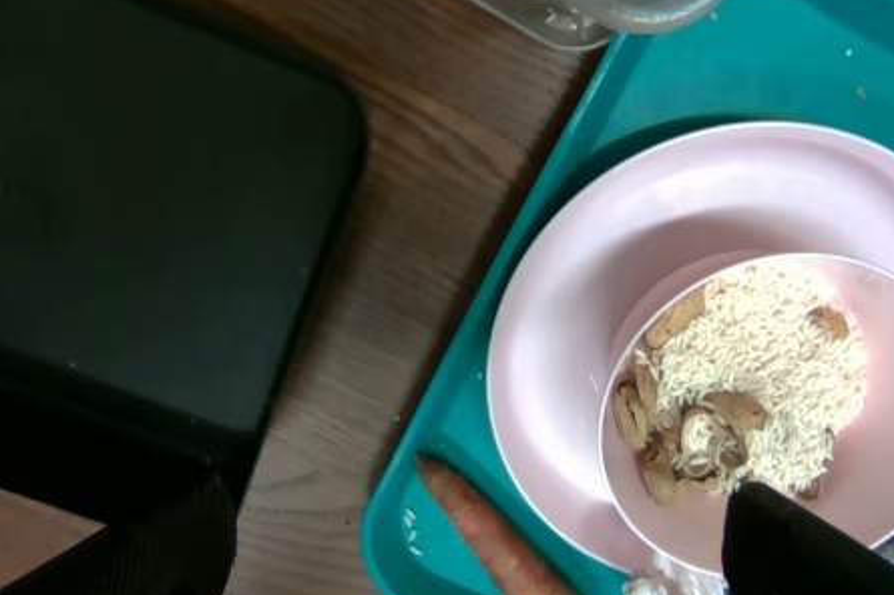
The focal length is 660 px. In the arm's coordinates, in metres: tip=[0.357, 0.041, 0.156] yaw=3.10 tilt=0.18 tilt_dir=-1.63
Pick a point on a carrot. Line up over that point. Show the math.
Carrot: pixel (511, 567)
Where the gripper would land: (480, 251)
Error right in the image ~ 0.013 m
Error up in the image ~ -0.129 m
Image right, in the arm's axes = (cos(yaw), sin(yaw)) = (cos(3.10), sin(3.10)) = (-0.999, 0.042)
Image up, in the arm's axes = (-sin(yaw), cos(yaw)) = (-0.042, -0.999)
Move = error right * image right + error up * image up = 0.013 * (-0.999, 0.042) + (-0.129) * (-0.042, -0.999) = (-0.008, 0.129) m
Target = tip + move = (0.357, 0.041) + (-0.008, 0.129) = (0.349, 0.170) m
Distance to move = sqrt((-0.008)**2 + 0.129**2) = 0.129 m
Already lined up (within 0.02 m)? 0.129 >= 0.02, so no
